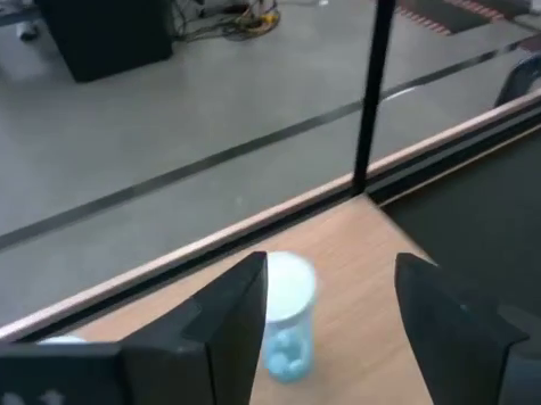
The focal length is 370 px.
Straight-line range from the fingertips to the black upright post located at 376,87: 10.9 centimeters.
In this image, the pale blue bottle located at 287,314 sits on the gripper's left.
In the wrist view, the vertical jog that puts the tool tip in line with the pale blue bottle located at 287,314 is 1.8 centimeters down.
